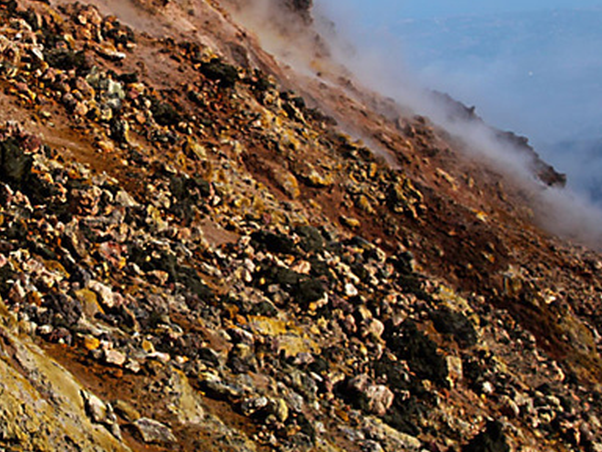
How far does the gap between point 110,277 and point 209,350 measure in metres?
2.19

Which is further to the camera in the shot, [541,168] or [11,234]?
[541,168]

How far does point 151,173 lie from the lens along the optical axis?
18040 millimetres

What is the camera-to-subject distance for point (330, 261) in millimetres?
19572

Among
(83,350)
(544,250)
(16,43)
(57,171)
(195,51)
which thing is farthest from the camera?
(544,250)

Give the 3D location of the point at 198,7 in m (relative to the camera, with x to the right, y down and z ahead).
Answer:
(-3.89, -8.35, 30.40)

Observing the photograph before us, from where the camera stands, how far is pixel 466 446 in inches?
679

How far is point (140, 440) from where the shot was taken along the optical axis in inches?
440

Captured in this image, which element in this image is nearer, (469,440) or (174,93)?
(469,440)

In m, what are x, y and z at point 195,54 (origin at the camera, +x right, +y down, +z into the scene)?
(-3.27, -5.33, 24.79)

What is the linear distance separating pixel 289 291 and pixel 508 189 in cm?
2086

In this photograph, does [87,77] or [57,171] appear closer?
[57,171]

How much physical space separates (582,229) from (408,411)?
905 inches

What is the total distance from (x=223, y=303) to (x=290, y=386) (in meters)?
2.13

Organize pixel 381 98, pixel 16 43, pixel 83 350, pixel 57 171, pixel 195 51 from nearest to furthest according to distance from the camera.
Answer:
pixel 83 350, pixel 57 171, pixel 16 43, pixel 195 51, pixel 381 98

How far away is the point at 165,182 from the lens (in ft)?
58.7

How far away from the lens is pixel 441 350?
19.8 metres

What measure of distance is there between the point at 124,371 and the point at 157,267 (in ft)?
10.3

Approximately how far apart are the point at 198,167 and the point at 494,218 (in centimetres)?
1471

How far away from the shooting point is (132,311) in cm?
1358

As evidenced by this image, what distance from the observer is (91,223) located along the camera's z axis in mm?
14928

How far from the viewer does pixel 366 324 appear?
60.6 ft

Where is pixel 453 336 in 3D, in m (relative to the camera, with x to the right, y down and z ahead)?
(3.53, 2.60, 20.60)
